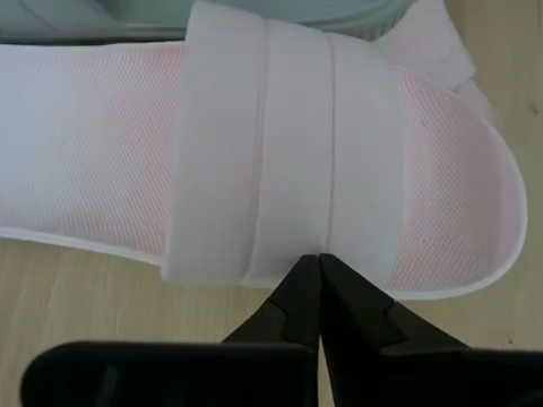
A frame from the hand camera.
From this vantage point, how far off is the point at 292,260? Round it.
11 centimetres

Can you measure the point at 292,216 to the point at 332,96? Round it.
4 centimetres

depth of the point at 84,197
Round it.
13 centimetres

